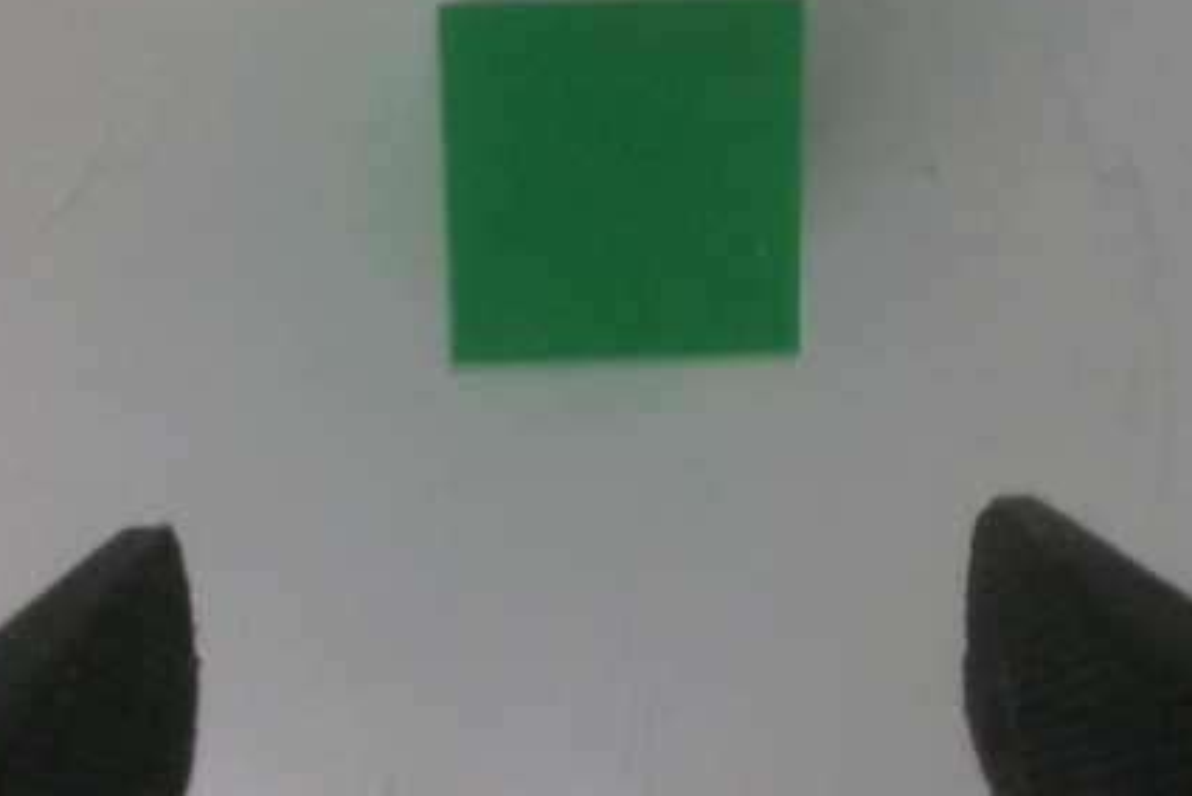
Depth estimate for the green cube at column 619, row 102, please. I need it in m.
0.169 meters

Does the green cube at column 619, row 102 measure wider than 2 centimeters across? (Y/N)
Y

